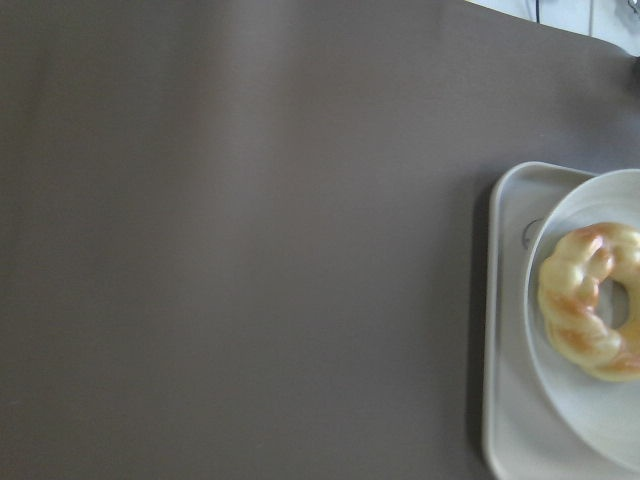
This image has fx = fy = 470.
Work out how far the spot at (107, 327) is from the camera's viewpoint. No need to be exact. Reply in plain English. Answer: The spot at (107, 327) has a depth from the camera of 0.22 m.
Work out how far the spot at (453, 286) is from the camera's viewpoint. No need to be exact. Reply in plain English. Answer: The spot at (453, 286) has a depth from the camera of 0.28 m.
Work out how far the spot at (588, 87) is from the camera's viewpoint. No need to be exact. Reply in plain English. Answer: The spot at (588, 87) has a depth from the camera of 0.34 m.
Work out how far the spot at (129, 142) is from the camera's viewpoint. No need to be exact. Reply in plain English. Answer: The spot at (129, 142) has a depth from the camera of 0.24 m.
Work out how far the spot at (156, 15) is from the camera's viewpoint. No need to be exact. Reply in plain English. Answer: The spot at (156, 15) has a depth from the camera of 0.25 m.
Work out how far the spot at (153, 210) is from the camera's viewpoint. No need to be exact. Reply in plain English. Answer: The spot at (153, 210) has a depth from the camera of 0.24 m.
